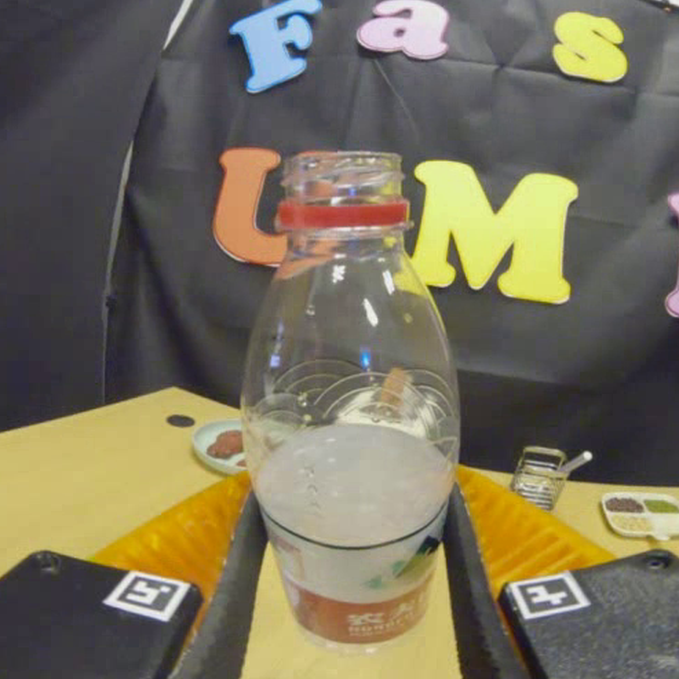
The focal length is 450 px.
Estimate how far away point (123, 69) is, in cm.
103.5
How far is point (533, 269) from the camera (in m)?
0.828
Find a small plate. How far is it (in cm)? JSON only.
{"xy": [211, 430], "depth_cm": 73.7}
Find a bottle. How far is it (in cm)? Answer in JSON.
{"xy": [346, 398], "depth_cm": 9.5}
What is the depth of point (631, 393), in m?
0.749
